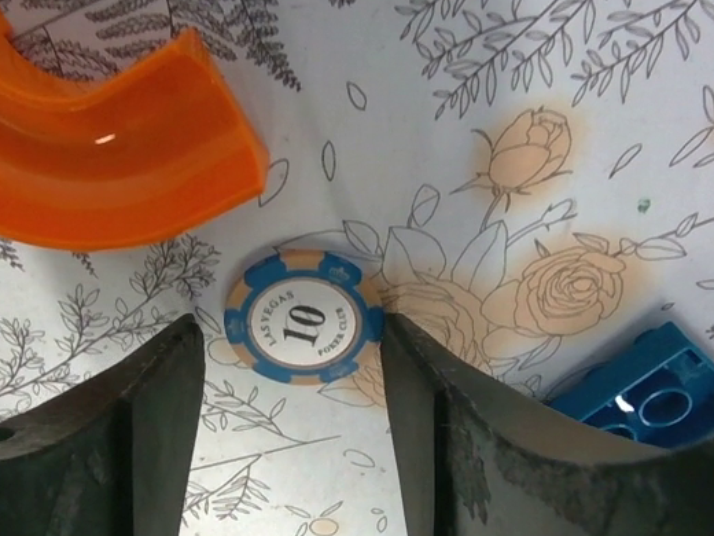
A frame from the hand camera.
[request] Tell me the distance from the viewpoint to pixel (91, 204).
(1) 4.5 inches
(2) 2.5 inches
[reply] 1
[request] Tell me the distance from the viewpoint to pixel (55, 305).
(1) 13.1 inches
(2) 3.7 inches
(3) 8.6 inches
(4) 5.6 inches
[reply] 4
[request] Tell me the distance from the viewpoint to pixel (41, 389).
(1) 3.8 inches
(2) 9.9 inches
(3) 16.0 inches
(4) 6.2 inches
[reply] 4
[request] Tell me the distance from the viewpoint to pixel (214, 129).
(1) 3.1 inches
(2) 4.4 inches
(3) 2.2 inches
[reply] 2
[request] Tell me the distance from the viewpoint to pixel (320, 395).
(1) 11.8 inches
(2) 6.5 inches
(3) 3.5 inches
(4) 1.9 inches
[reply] 2
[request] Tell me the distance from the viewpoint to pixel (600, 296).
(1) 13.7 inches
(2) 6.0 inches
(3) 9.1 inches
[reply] 2
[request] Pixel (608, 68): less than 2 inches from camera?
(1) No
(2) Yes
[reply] 1
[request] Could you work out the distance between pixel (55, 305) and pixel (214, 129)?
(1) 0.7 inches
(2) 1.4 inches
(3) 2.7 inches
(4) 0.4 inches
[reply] 3
